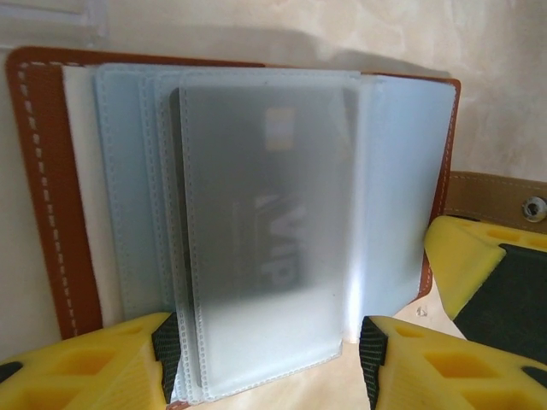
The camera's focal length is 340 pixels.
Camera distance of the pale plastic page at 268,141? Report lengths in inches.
3.5

